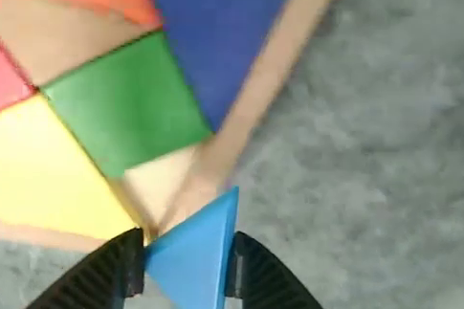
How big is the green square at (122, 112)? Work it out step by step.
Real size ≈ 3.8 cm
Opposite edges: (75, 136), (184, 82)
Apparent size = √((184 − 75)² + (136 − 82)²) = 122 px
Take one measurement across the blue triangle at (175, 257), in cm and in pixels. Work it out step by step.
Real size ≈ 2.4 cm
Opposite edges: (145, 252), (230, 266)
Apparent size = √((230 − 145)² + (266 − 252)²) = 86 px
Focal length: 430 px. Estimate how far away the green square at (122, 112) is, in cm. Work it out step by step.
Distance from the camera = focal length × real size ÷ apparent size = 430 × 3.8 ÷ 122 = 13.4 cm
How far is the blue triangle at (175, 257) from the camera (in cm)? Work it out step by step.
Distance from the camera = focal length × real size ÷ apparent size = 430 × 2.4 ÷ 86 = 12.0 cm
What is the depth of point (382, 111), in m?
0.145
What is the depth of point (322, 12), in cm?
12.2
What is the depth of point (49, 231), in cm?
15.8
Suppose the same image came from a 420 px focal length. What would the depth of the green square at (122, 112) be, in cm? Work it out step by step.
Distance from the camera = focal length × real size ÷ apparent size = 420 × 3.8 ÷ 122 = 13.1 cm
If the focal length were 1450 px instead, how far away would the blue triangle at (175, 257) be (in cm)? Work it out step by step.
Distance from the camera = focal length × real size ÷ apparent size = 1450 × 2.4 ÷ 86 = 40.5 cm
